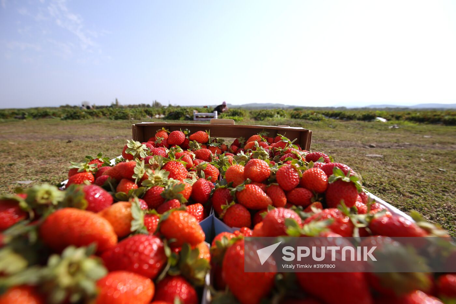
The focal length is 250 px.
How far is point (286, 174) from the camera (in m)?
0.240
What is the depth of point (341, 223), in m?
0.173
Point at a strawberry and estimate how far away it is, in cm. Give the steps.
Location: (76, 229)
Edges: (40, 226), (115, 233)
Size in pixels = sqrt((115 - 40)^2 + (233 - 226)^2) = 75 px
True size ≈ 4.5 cm
Depth = focal length * true size / size in pixels = 250 * 4.5 / 75 = 15.0 cm
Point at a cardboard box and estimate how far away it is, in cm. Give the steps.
Location: (223, 130)
Edges: (131, 127), (310, 133)
Size in pixels = sqrt((310 - 131)^2 + (133 - 127)^2) = 179 px
True size ≈ 32.4 cm
Depth = focal length * true size / size in pixels = 250 * 32.4 / 179 = 45.3 cm
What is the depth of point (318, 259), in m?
0.147
